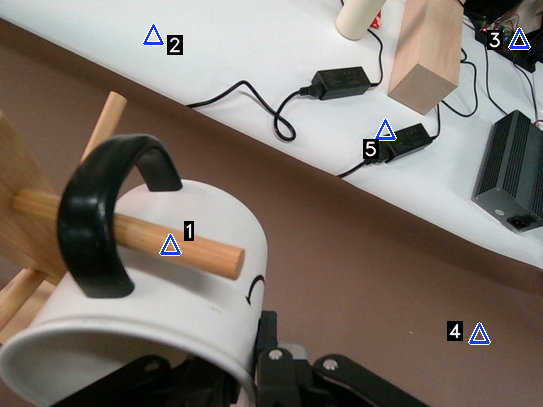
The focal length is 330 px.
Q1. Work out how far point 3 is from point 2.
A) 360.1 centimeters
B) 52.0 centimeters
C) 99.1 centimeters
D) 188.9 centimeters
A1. C

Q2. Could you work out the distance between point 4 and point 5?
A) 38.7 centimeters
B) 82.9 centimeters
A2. A

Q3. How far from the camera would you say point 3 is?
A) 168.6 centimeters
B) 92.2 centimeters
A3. B

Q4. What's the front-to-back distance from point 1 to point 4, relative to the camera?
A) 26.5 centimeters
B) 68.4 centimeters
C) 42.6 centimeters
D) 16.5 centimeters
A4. C

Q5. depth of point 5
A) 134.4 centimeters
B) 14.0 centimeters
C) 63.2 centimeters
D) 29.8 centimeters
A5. C

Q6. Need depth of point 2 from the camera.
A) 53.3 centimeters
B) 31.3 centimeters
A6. A

